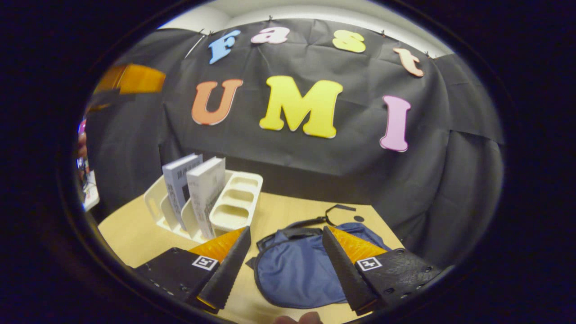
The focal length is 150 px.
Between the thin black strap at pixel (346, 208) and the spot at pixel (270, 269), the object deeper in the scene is the thin black strap at pixel (346, 208).
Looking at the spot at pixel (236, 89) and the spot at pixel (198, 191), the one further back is the spot at pixel (236, 89).
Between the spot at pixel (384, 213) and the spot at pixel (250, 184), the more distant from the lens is the spot at pixel (384, 213).
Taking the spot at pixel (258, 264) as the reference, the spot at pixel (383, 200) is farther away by 36.6 cm.
